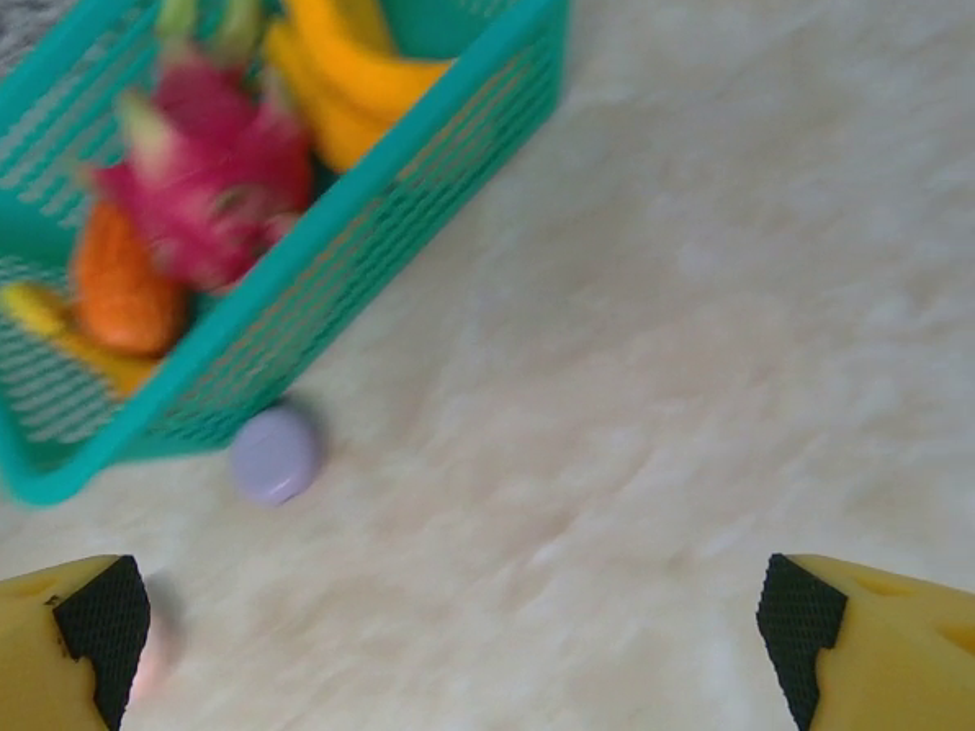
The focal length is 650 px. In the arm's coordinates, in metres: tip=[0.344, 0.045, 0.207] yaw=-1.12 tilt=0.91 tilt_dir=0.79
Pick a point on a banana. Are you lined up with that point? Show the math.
Banana: pixel (339, 46)
Spot straight below the gripper: (637, 599)
Error right in the image ~ -0.114 m
Error up in the image ~ 0.272 m
Image right, in the arm's axes = (cos(yaw), sin(yaw)) = (cos(-1.12), sin(-1.12)) = (0.436, -0.900)
Image up, in the arm's axes = (-sin(yaw), cos(yaw)) = (0.900, 0.436)
Move = error right * image right + error up * image up = -0.114 * (0.436, -0.900) + 0.272 * (0.900, 0.436) = (0.195, 0.221) m
Goal = tip + move = (0.344, 0.045) + (0.195, 0.221) = (0.539, 0.266) m
Length of the move = sqrt(0.195**2 + 0.221**2) = 0.295 m
Lined up (within 0.02 m)? 0.295 >= 0.02, so no
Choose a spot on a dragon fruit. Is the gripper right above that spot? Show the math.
Dragon fruit: pixel (206, 190)
Spot straight below the gripper: (637, 599)
Error right in the image ~ -0.164 m
Error up in the image ~ 0.178 m
Image right, in the arm's axes = (cos(yaw), sin(yaw)) = (cos(-1.12), sin(-1.12)) = (0.436, -0.900)
Image up, in the arm's axes = (-sin(yaw), cos(yaw)) = (0.900, 0.436)
Move = error right * image right + error up * image up = -0.164 * (0.436, -0.900) + 0.178 * (0.900, 0.436) = (0.089, 0.225) m
Goal = tip + move = (0.344, 0.045) + (0.089, 0.225) = (0.433, 0.270) m
Length of the move = sqrt(0.089**2 + 0.225**2) = 0.242 m
Lined up (within 0.02 m)? 0.242 >= 0.02, so no
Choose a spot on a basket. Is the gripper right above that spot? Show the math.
Basket: pixel (354, 273)
Spot straight below the gripper: (637, 599)
Error right in the image ~ -0.111 m
Error up in the image ~ 0.147 m
Image right, in the arm's axes = (cos(yaw), sin(yaw)) = (cos(-1.12), sin(-1.12)) = (0.436, -0.900)
Image up, in the arm's axes = (-sin(yaw), cos(yaw)) = (0.900, 0.436)
Move = error right * image right + error up * image up = -0.111 * (0.436, -0.900) + 0.147 * (0.900, 0.436) = (0.084, 0.164) m
Goal = tip + move = (0.344, 0.045) + (0.084, 0.164) = (0.428, 0.209) m
Length of the move = sqrt(0.084**2 + 0.164**2) = 0.184 m
Lined up (within 0.02 m)? 0.184 >= 0.02, so no
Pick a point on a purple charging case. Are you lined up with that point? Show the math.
Purple charging case: pixel (274, 452)
Spot straight below the gripper: (637, 599)
Error right in the image ~ -0.167 m
Error up in the image ~ 0.071 m
Image right, in the arm's axes = (cos(yaw), sin(yaw)) = (cos(-1.12), sin(-1.12)) = (0.436, -0.900)
Image up, in the arm's axes = (-sin(yaw), cos(yaw)) = (0.900, 0.436)
Move = error right * image right + error up * image up = -0.167 * (0.436, -0.900) + 0.071 * (0.900, 0.436) = (-0.009, 0.181) m
Goal = tip + move = (0.344, 0.045) + (-0.009, 0.181) = (0.335, 0.226) m
Length of the move = sqrt((-0.009)**2 + 0.181**2) = 0.181 m
Lined up (within 0.02 m)? 0.181 >= 0.02, so no
